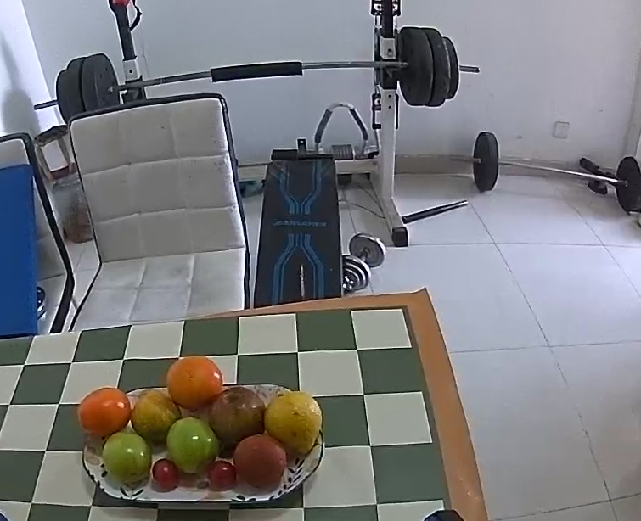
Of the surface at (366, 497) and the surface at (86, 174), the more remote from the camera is the surface at (86, 174).
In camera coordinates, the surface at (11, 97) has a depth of 1.8 meters.
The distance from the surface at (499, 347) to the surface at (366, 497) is 1.3 meters.
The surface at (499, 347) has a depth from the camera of 1.7 meters.
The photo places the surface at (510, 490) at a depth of 1.3 meters.
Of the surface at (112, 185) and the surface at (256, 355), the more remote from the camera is the surface at (112, 185).
